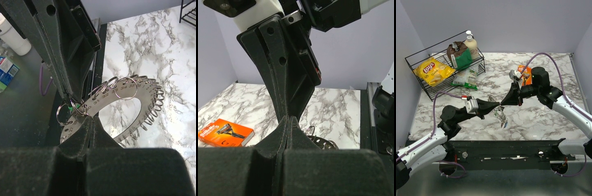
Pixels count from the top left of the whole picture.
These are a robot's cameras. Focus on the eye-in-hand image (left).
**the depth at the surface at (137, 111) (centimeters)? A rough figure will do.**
43 cm

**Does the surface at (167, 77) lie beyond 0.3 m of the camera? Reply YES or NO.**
YES

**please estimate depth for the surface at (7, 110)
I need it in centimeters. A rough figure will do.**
59 cm

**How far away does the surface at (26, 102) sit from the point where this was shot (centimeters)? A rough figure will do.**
58 cm

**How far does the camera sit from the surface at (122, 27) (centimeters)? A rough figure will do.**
62 cm

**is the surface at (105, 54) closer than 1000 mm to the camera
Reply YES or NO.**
YES

